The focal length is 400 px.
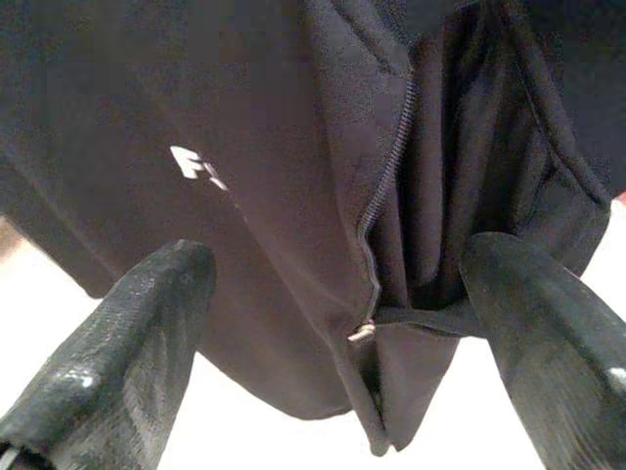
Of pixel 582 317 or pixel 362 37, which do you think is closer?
pixel 582 317

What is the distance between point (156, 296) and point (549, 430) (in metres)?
0.073

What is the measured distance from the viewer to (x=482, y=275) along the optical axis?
9.2cm

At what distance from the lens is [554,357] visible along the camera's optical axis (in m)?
0.067

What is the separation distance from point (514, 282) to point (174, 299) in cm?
6.8

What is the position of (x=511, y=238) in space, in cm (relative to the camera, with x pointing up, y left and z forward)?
(-0.1, -4.5, 9.1)

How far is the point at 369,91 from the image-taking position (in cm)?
9.4

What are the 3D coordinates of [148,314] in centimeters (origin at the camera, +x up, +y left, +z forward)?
(-1.3, 2.8, 6.5)

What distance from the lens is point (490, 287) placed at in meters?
0.088

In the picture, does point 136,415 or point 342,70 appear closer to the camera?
point 136,415

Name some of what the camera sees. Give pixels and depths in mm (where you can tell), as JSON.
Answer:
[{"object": "zipper", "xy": [380, 195], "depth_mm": 109}, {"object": "black garment", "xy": [323, 196]}]

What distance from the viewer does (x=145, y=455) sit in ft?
0.217

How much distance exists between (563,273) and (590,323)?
0.047 ft

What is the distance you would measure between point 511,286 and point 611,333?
0.073ft

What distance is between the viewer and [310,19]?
0.295 ft

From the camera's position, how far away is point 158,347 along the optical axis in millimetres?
66

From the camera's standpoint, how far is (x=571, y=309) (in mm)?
66

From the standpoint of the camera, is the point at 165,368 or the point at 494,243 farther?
the point at 494,243
